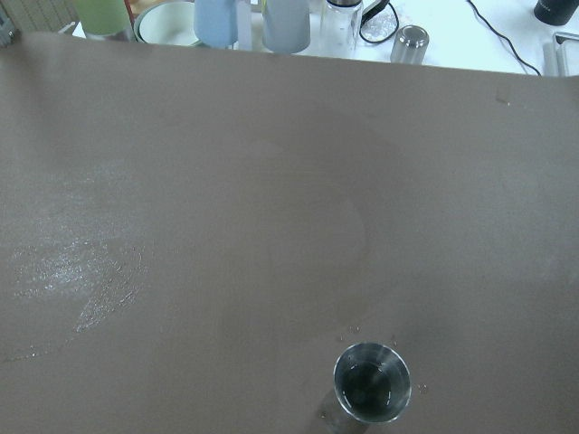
Input: Distance from the spot at (369,212) to the spot at (541,221) (cm)? Number only.
Output: 18.8
Input: Please give distance of the spot at (382,214) from the spot at (111,191). Report lengths in cm. Number only.
Output: 29.7
Input: Please tell me the depth of the spot at (111,191) as seen from the camera. Report lengths in cm. Number only.
Output: 46.2
Input: Roughly how far is the spot at (517,196) from the spot at (536,94) in the actual scene (cm)? Number only.
Output: 18.5
Input: By what amount is the spot at (536,94) deeper than the spot at (185,387) (cm)? Number only.
Output: 20.7
Input: How far into the scene is the spot at (517,196), counting from the camera (cm)? Number only.
Output: 47.4
Input: Find the depth of the spot at (369,212). Report lengths in cm. Number only.
Output: 45.7
